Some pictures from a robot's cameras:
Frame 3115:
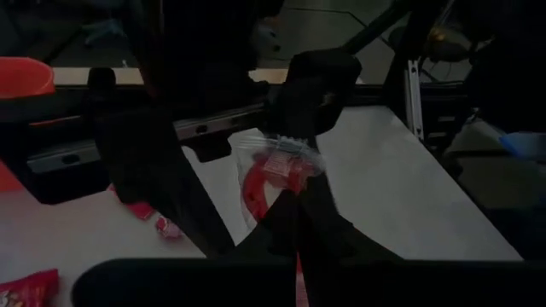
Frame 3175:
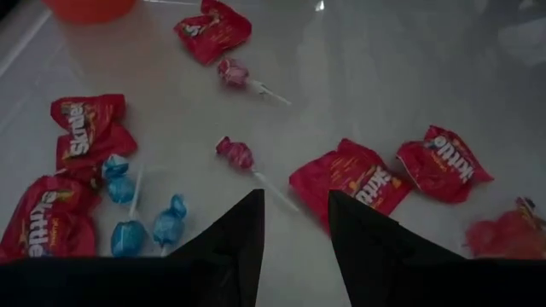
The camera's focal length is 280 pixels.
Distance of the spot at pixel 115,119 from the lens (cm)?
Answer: 25.2 cm.
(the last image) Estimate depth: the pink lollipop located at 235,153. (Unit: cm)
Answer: 23.5 cm.
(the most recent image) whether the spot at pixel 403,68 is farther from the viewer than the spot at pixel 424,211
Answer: Yes.
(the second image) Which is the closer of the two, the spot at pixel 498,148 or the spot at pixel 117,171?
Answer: The spot at pixel 117,171.
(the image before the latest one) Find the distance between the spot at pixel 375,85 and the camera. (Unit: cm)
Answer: 61.7 cm.
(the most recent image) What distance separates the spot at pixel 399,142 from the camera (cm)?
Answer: 26.1 cm.
